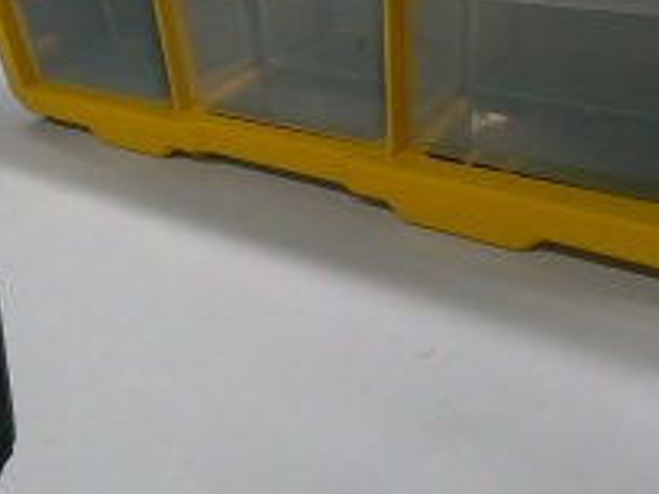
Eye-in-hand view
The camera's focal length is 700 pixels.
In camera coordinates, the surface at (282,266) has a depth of 0.272 m.
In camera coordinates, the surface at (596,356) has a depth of 0.217 m.
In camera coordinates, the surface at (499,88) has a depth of 0.258 m.
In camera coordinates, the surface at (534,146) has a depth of 0.261 m.
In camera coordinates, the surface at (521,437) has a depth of 0.195 m.
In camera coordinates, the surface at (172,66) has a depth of 0.335 m.
